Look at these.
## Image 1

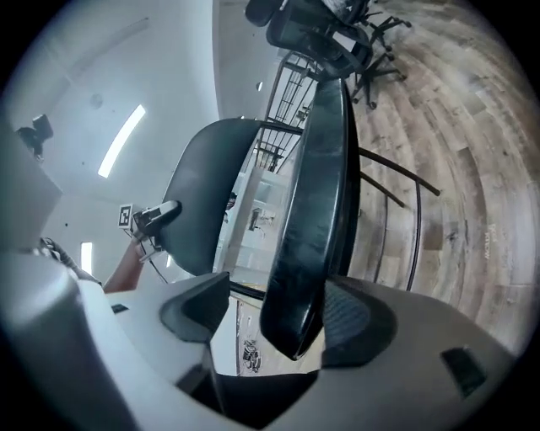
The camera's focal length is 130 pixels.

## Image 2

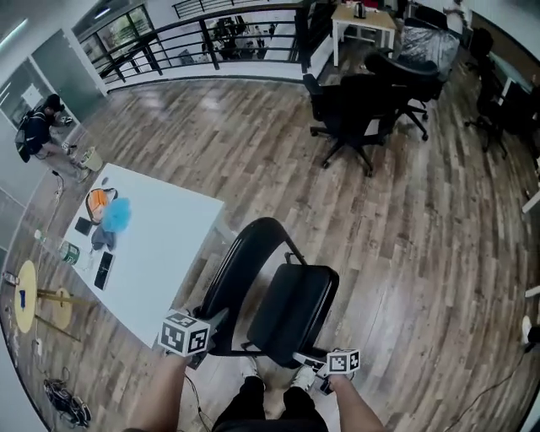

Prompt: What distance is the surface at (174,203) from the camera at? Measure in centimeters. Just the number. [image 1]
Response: 26

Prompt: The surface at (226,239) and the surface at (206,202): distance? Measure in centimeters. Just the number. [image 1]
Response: 30

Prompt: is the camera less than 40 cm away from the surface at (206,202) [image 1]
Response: yes

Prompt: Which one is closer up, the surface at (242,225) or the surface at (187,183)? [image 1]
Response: surface at (187,183)

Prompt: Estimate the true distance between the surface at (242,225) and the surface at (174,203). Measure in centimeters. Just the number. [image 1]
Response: 33

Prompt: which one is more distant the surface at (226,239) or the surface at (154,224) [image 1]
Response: surface at (226,239)

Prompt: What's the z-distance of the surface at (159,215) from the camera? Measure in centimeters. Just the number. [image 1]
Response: 25

